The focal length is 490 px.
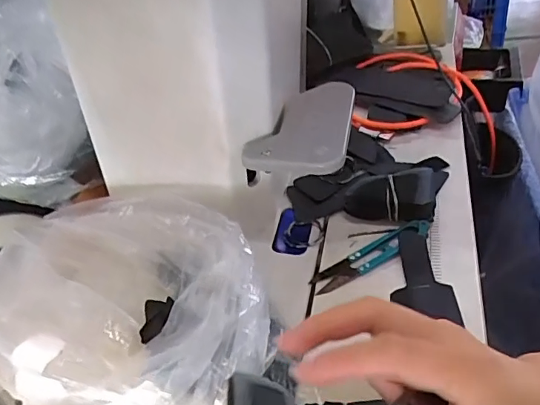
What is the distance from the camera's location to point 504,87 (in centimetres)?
70.0

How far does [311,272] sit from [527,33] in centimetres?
217.7

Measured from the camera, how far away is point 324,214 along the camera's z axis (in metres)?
0.421

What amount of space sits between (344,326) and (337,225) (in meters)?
0.182

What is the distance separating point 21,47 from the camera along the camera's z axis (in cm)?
35.2

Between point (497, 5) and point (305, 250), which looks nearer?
point (305, 250)

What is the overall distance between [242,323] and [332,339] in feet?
0.210

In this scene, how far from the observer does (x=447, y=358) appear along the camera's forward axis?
0.693ft

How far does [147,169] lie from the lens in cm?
37.1

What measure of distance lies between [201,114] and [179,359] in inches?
6.15

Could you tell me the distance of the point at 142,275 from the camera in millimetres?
361

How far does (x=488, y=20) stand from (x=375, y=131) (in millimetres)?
1257

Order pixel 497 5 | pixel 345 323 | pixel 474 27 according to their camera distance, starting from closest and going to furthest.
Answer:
pixel 345 323 → pixel 474 27 → pixel 497 5

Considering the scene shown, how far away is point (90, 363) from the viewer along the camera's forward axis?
10.94 inches

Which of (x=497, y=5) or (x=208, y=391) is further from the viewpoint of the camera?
(x=497, y=5)

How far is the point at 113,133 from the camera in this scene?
355 mm

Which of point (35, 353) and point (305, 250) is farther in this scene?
point (305, 250)

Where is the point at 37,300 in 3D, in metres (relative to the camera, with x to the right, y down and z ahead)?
(-0.138, 0.058, 0.301)

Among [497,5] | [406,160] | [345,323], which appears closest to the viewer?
[345,323]

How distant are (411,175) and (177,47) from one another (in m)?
0.202

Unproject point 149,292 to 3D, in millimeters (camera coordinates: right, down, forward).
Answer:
(-85, 64, 356)

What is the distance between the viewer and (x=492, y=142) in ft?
1.773

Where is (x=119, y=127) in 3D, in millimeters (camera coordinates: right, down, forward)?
(-104, -53, 350)
